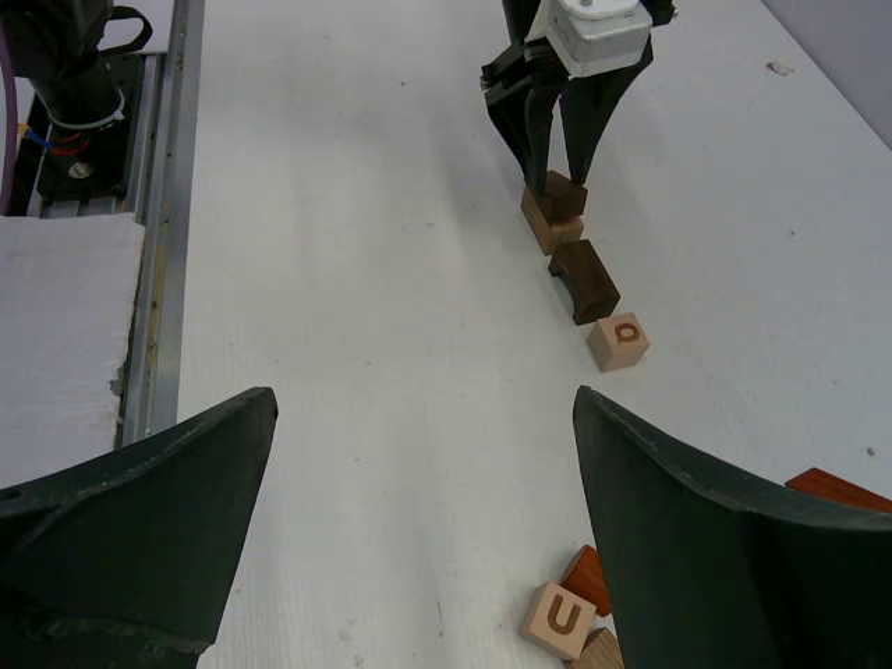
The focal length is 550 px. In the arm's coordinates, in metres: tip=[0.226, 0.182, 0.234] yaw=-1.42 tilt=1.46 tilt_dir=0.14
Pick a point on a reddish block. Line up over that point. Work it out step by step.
Reddish block: pixel (588, 574)
Going straight down, the gripper lands at: (405, 564)
Error right in the image: about 0.104 m
Error up in the image: about -0.009 m
Image right, in the arm's axes = (cos(yaw), sin(yaw)) = (cos(-1.42), sin(-1.42)) = (0.150, -0.989)
Image up, in the arm's axes = (-sin(yaw), cos(yaw)) = (0.989, 0.150)
Move = error right * image right + error up * image up = 0.104 * (0.150, -0.989) + (-0.009) * (0.989, 0.150) = (0.007, -0.104) m
Goal = tip + move = (0.226, 0.182) + (0.007, -0.104) = (0.233, 0.078) m
Length of the move = sqrt(0.007^2 + (-0.104)^2) = 0.104 m
Lined up already (within 0.02 m)? 0.104 >= 0.02, so no
